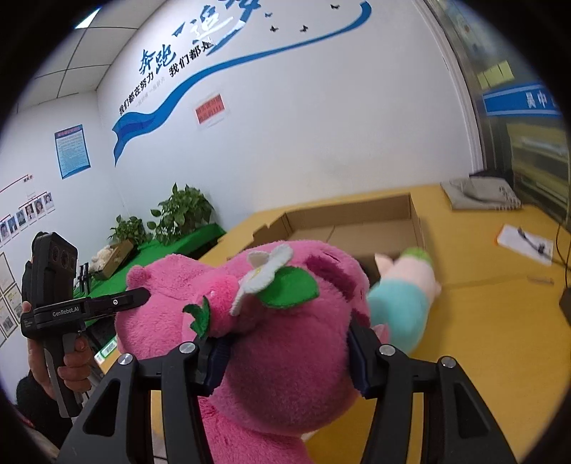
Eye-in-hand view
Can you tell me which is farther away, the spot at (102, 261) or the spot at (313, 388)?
spot at (102, 261)
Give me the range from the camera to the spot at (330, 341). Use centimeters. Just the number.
8.4
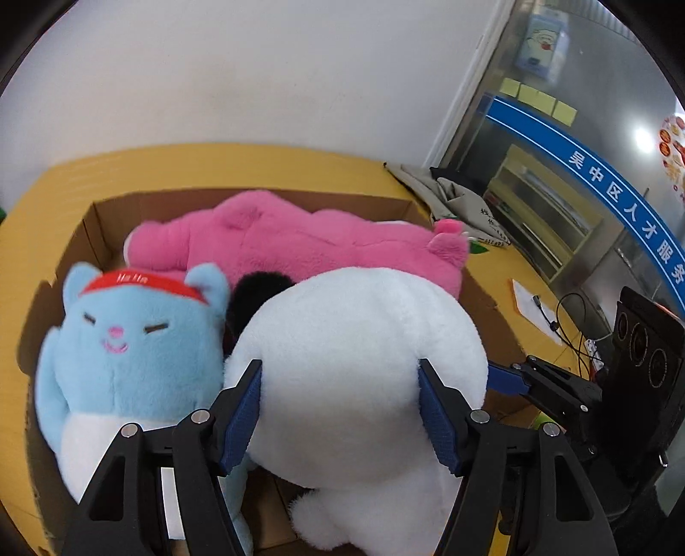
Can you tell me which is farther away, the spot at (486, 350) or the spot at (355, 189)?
spot at (355, 189)
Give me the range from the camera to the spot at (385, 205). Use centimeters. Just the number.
36.0
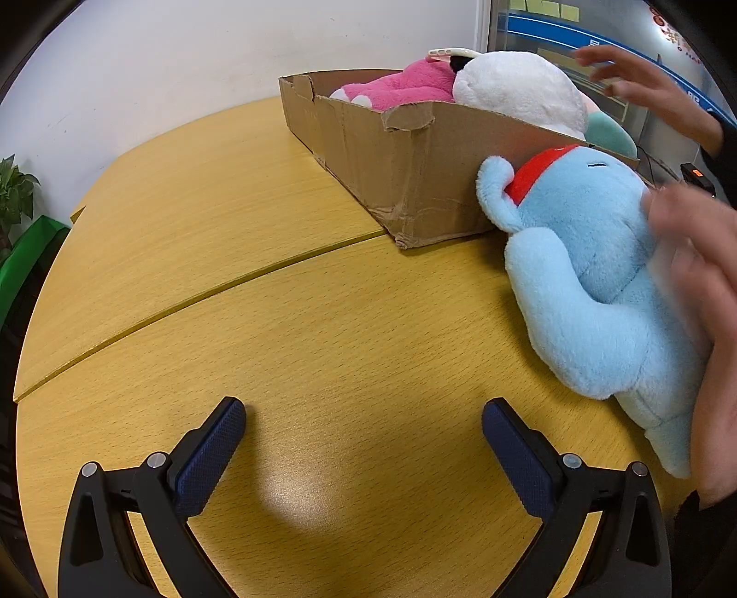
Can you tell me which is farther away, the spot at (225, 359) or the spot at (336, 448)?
spot at (225, 359)
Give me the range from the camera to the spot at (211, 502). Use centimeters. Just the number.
8.9
